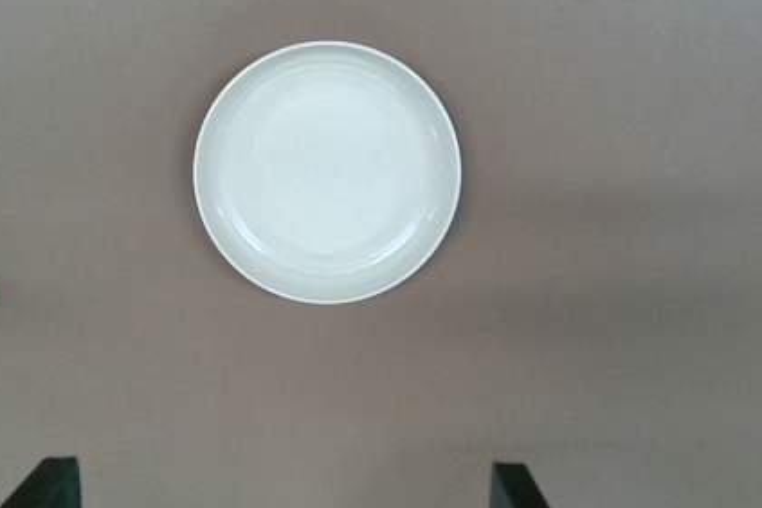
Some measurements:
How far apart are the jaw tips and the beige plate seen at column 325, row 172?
Approximately 39 cm
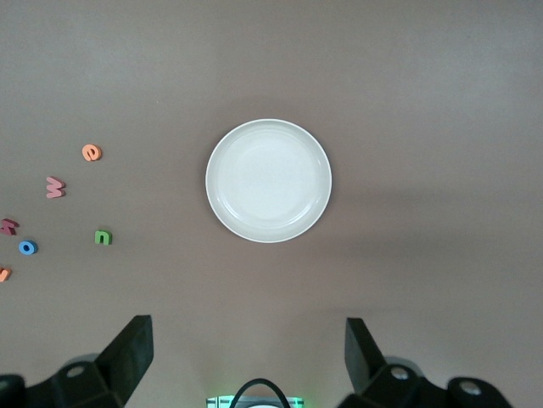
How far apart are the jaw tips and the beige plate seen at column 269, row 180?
Approximately 39 cm
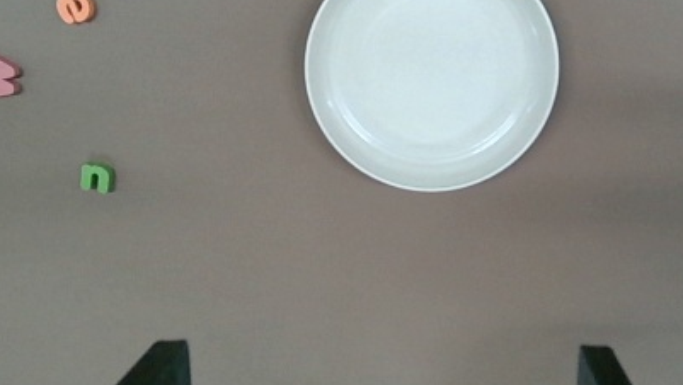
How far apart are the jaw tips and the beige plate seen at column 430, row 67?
Approximately 38 cm
